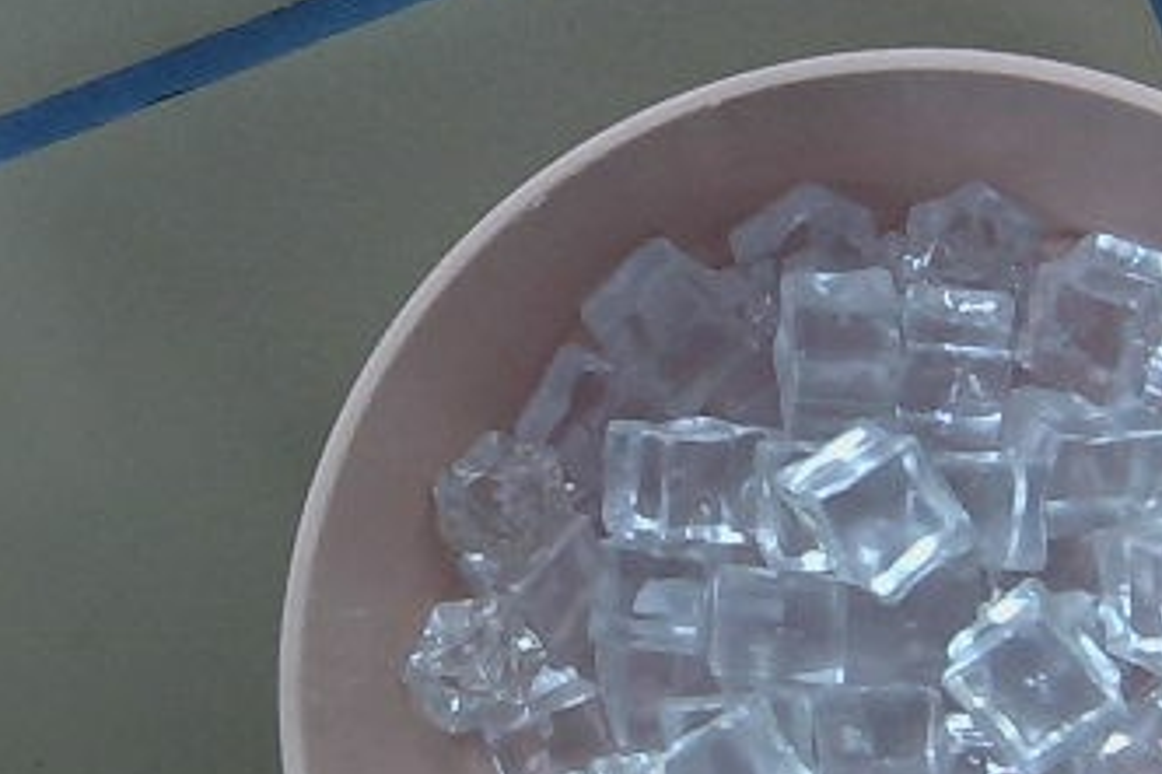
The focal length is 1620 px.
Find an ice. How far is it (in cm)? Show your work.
Pixel: (869, 492)
Edges: (829, 441), (923, 576)
Span in pixels = sqrt((923 - 829)^2 + (576 - 441)^2) = 165 px
Physical span: about 2.7 cm
Depth = focal length * physical span / span in pixels = 1620 * 2.7 / 165 = 26.5 cm
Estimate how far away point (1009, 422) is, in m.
0.293
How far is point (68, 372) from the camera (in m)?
0.361
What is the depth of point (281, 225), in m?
0.358
